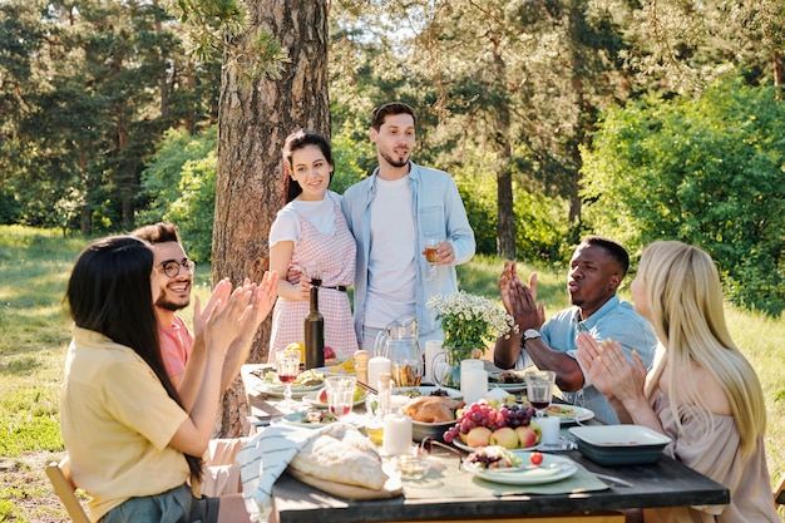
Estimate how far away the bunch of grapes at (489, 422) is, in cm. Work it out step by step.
Endpoints: (443, 434), (534, 412)
Actual size ≈ 27.5 cm
Size in pixels = √((534 − 443)² + (434 − 412)²) = 94 px
Focal length ≈ 890 px
Distance = focal length × actual size / size in pixels = 890 × 27.5 / 94 = 260.4 cm
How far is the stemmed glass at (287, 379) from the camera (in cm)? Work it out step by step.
Endpoints: (287, 349), (287, 412)
Actual size ≈ 23.2 cm
Size in pixels = 412 − 349 = 63 px
Distance = focal length × actual size / size in pixels = 890 × 23.2 / 63 = 327.7 cm
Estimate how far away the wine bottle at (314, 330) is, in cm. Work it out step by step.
Endpoints: (314, 279), (314, 368)
Actual size ≈ 37.1 cm
Size in pixels = 368 − 279 = 89 px
Distance = focal length × actual size / size in pixels = 890 × 37.1 / 89 = 371.0 cm
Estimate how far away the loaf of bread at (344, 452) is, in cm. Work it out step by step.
Endpoints: (292, 458), (387, 478)
Actual size ≈ 24.8 cm
Size in pixels = √((387 − 292)² + (478 − 458)²) = 97 px
Distance = focal length × actual size / size in pixels = 890 × 24.8 / 97 = 227.5 cm
